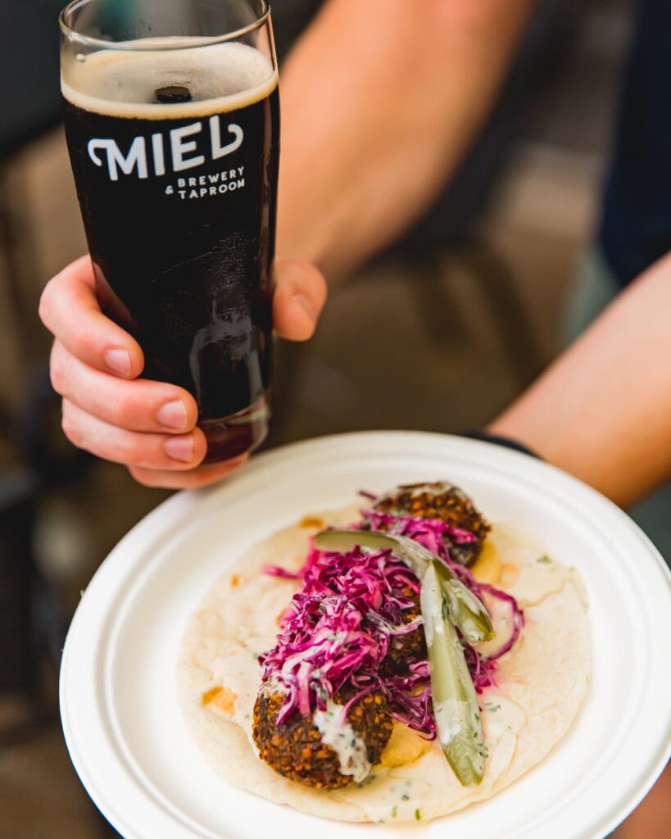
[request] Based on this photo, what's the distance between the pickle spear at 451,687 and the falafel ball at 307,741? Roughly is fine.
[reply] 60mm
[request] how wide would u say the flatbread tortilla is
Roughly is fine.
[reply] 157mm
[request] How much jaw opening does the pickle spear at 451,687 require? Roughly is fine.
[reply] 15mm
